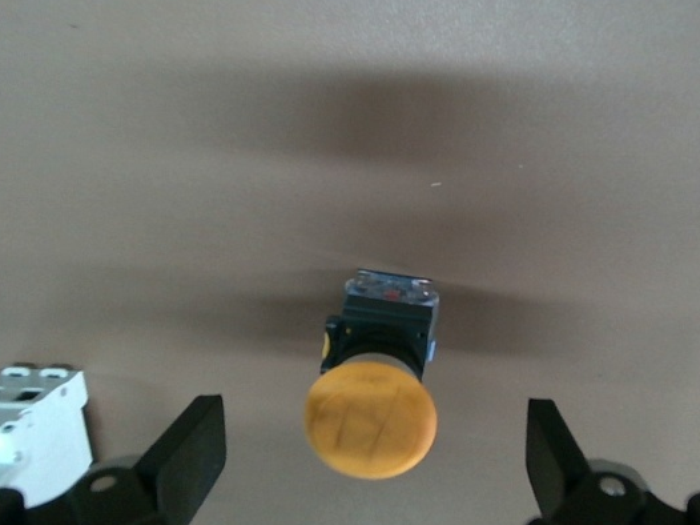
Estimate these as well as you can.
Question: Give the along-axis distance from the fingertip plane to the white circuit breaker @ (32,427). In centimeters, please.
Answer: The axial distance from the jaws to the white circuit breaker @ (32,427) is 3.8cm.

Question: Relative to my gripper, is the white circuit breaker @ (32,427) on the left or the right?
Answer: Measured against the claw, the white circuit breaker @ (32,427) lies left.

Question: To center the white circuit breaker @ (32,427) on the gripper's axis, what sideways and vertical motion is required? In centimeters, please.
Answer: To line the gripper up with the white circuit breaker @ (32,427) in its own frame, it should move 14.1cm left and 2.5cm down.

